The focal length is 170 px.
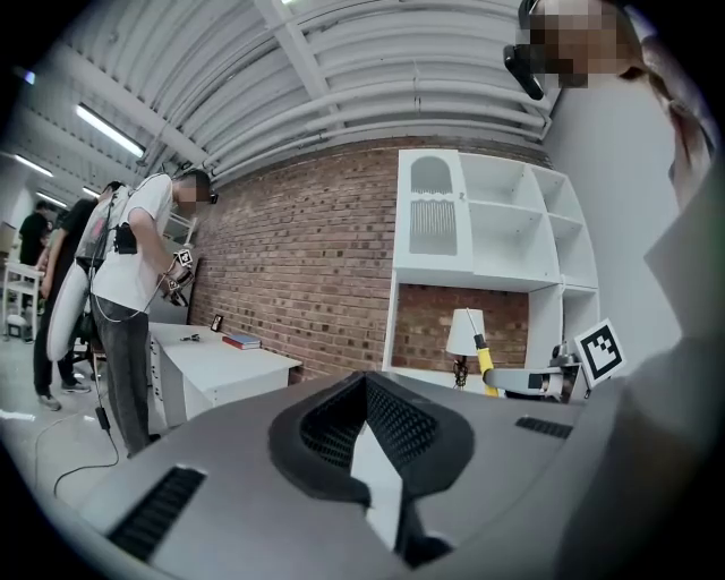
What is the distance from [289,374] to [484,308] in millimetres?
1232

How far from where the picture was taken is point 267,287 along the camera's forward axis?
1168mm

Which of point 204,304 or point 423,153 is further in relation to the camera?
point 204,304

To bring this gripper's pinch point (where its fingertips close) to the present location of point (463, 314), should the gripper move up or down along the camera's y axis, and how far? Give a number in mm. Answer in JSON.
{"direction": "down", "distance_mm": 41}

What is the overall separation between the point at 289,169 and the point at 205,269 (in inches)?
53.95

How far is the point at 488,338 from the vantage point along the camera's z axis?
30.10 inches

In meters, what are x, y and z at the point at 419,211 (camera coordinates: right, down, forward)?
(0.234, -0.321, 0.646)

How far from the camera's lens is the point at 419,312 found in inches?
34.76

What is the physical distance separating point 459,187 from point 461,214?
0.471 feet

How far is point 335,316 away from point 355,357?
26.1cm

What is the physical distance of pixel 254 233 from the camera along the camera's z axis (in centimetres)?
132.0

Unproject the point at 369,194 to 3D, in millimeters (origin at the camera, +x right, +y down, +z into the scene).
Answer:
(51, -660, 1092)

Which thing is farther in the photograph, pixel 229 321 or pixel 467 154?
pixel 229 321

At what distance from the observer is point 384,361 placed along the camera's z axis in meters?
0.591

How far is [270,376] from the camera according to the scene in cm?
74.3

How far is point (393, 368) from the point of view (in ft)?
2.597

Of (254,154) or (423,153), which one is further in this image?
(254,154)

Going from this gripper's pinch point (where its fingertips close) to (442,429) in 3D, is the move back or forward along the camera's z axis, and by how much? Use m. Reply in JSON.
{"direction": "back", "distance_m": 0.060}

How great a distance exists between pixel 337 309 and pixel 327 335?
16.6 centimetres

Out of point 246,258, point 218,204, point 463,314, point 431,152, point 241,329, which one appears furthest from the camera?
point 218,204

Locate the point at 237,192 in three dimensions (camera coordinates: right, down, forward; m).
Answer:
(-1.453, -1.138, 1.571)

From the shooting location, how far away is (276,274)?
1164 millimetres

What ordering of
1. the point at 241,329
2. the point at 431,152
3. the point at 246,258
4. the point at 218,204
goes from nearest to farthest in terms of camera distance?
the point at 431,152
the point at 241,329
the point at 246,258
the point at 218,204

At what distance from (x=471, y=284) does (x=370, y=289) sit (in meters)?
0.527

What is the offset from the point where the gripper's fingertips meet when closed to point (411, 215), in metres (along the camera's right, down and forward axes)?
(0.192, -0.354, 0.540)

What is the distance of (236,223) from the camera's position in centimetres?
143.4

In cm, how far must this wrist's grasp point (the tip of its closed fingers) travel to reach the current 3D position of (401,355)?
83.8
